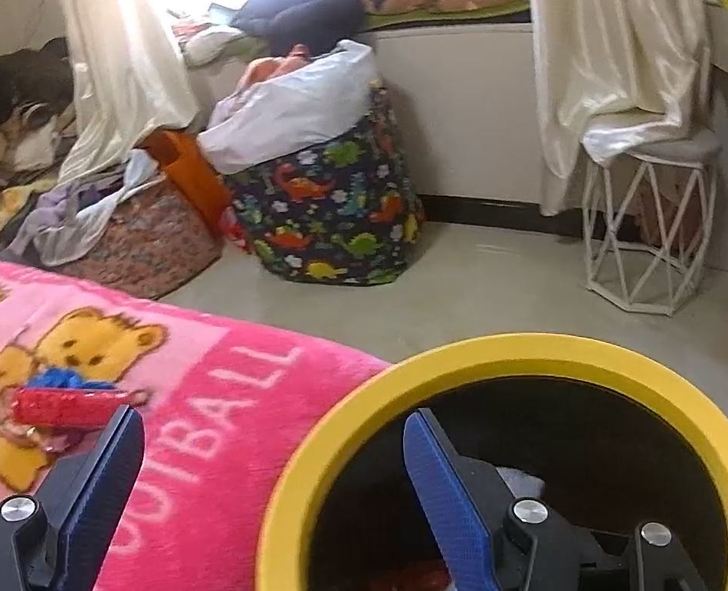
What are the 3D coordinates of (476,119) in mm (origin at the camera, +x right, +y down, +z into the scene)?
(348, -515, 1302)

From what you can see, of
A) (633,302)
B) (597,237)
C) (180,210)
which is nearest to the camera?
(633,302)

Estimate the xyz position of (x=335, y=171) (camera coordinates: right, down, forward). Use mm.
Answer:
(-63, -297, 1100)

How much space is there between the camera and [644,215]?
44.28 inches

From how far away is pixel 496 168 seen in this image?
53.85 inches

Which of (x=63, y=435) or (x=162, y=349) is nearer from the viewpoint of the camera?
(x=63, y=435)

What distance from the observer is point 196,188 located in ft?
5.197

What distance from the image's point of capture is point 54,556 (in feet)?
0.185

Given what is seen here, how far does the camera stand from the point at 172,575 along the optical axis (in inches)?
8.39

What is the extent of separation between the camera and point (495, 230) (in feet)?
4.819

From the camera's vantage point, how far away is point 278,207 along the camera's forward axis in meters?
1.187

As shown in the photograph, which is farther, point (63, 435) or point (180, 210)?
point (180, 210)

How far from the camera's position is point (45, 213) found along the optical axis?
1176 mm

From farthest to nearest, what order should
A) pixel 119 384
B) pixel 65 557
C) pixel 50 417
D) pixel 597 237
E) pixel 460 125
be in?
pixel 460 125, pixel 597 237, pixel 119 384, pixel 50 417, pixel 65 557

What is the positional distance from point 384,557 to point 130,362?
0.865 ft

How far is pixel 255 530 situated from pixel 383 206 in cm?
104.8

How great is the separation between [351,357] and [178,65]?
1.551m

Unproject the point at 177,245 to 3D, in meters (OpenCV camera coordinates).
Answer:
(-0.600, -0.166, 1.434)

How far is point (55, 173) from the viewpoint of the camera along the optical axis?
143.8 centimetres

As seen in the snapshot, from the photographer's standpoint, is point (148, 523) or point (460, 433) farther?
point (460, 433)

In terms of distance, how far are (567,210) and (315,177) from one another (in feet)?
2.513

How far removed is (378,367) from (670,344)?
0.937 m

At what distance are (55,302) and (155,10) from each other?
1439 millimetres
